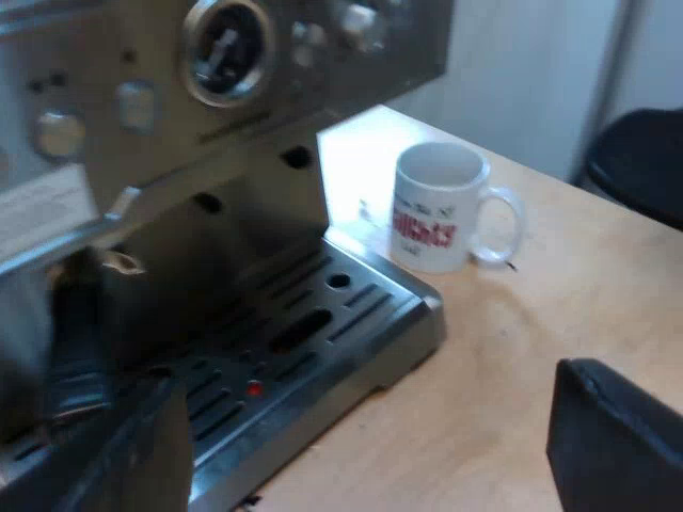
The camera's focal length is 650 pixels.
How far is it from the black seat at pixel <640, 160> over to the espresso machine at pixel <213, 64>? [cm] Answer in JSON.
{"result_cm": 101.8}

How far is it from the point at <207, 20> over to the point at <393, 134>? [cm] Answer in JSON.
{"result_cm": 55.0}

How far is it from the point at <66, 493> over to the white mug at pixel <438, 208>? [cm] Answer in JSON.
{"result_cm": 47.2}

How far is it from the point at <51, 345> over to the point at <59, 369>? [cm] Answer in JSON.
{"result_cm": 1.6}

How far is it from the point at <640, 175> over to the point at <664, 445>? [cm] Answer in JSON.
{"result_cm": 109.3}

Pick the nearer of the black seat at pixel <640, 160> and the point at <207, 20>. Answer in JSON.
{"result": "point at <207, 20>"}

